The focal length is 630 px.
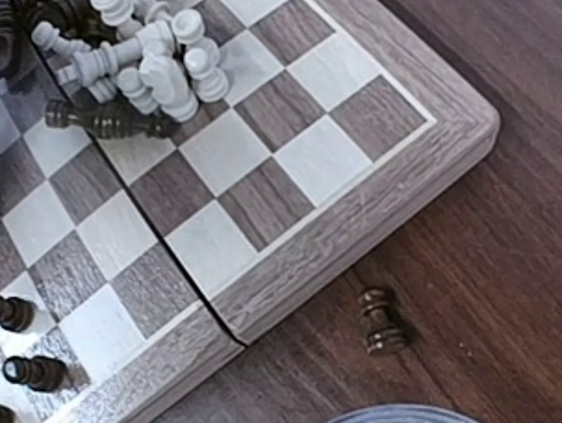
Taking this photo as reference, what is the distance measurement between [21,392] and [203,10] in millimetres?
197

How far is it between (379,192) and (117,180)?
0.114 m

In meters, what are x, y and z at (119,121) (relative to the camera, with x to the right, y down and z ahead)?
(-0.070, -0.039, 0.266)

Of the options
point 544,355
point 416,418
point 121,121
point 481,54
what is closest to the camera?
point 416,418

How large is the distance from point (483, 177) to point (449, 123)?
0.033 metres

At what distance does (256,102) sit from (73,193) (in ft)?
0.303

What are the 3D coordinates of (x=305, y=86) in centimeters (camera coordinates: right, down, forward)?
(1.0, -5.5, 27.3)

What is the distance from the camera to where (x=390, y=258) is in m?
0.268

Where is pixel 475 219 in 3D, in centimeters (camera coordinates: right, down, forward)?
(8.5, 0.4, 26.6)

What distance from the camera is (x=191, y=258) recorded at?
0.837ft

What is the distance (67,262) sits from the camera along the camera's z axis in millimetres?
265

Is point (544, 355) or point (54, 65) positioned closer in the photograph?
point (544, 355)

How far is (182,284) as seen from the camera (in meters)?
0.252

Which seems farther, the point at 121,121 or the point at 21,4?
the point at 21,4

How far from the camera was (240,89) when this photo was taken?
27.8cm

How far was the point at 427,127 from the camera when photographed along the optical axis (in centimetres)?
25.7

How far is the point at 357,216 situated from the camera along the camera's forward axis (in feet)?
0.819

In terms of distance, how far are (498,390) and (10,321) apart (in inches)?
8.11

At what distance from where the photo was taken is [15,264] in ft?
0.884

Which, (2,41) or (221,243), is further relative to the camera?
(2,41)

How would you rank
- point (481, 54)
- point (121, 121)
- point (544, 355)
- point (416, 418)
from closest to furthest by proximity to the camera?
point (416, 418) → point (544, 355) → point (121, 121) → point (481, 54)

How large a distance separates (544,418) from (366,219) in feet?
0.365

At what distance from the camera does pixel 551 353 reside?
0.242 meters
